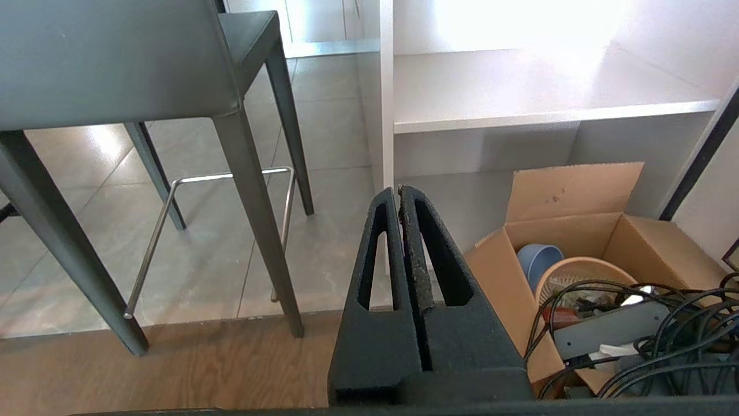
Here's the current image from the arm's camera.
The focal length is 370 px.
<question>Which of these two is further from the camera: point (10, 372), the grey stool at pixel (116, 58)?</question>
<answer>Point (10, 372) is further away.</answer>
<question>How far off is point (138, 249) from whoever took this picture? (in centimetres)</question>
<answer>Roughly 106.0 centimetres from the viewpoint.</answer>
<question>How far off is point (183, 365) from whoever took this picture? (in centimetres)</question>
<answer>That's 78.7 centimetres.</answer>
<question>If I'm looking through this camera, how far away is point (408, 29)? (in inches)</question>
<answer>32.5 inches, roughly.</answer>
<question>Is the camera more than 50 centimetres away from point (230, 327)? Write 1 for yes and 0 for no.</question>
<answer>1</answer>
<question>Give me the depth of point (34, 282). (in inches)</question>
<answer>The camera is 38.4 inches from point (34, 282).</answer>
